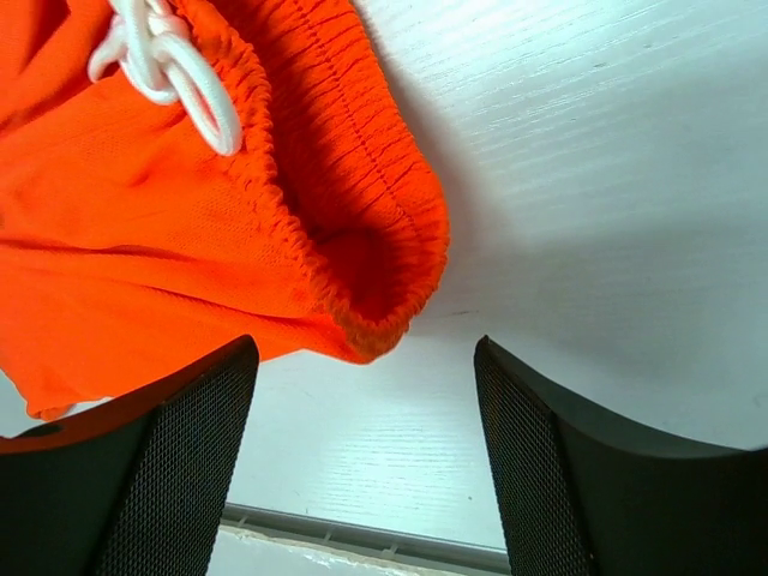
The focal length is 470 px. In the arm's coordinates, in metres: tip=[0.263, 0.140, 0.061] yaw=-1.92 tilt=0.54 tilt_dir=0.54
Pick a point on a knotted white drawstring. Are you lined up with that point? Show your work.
Knotted white drawstring: at (148, 39)
Going straight down, the gripper lands at: (368, 342)
Offset right in the image ≈ -0.083 m
Offset up in the image ≈ 0.084 m
Image right, in the arm's axes = (cos(yaw), sin(yaw)) = (cos(-1.92), sin(-1.92)) = (-0.342, -0.940)
Image up, in the arm's axes = (-sin(yaw), cos(yaw)) = (0.940, -0.342)
Move = offset right * image right + offset up * image up = -0.083 * (-0.342, -0.940) + 0.084 * (0.940, -0.342) = (0.107, 0.049) m
Target = tip + move = (0.263, 0.140) + (0.107, 0.049) = (0.370, 0.189) m
Length of the move = sqrt(0.107^2 + 0.049^2) = 0.118 m
Lined up (within 0.02 m)? 0.118 >= 0.02, so no
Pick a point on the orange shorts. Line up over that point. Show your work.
Orange shorts: at (153, 249)
Going straight down, the gripper lands at: (368, 342)
Offset right in the image ≈ -0.130 m
Offset up in the image ≈ -0.007 m, after correcting for the viewing angle (in raw pixels, the point is above the landing spot)
Image right, in the arm's axes = (cos(yaw), sin(yaw)) = (cos(-1.92), sin(-1.92)) = (-0.342, -0.940)
Image up, in the arm's axes = (-sin(yaw), cos(yaw)) = (0.940, -0.342)
Move = offset right * image right + offset up * image up = -0.130 * (-0.342, -0.940) + (-0.007) * (0.940, -0.342) = (0.038, 0.125) m
Target = tip + move = (0.263, 0.140) + (0.038, 0.125) = (0.301, 0.265) m
Length of the move = sqrt(0.038^2 + 0.125^2) = 0.131 m
Lined up before moving (within 0.02 m)? 0.131 >= 0.02, so no
